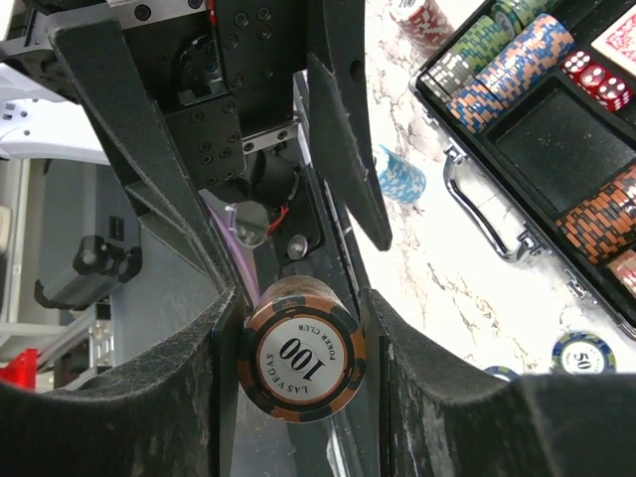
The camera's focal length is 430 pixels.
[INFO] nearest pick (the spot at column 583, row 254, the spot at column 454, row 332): the spot at column 583, row 254
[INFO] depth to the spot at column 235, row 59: 18.0 cm
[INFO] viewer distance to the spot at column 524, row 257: 34.1 cm
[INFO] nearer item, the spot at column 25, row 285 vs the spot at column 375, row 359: the spot at column 375, row 359
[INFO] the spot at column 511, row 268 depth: 35.4 cm
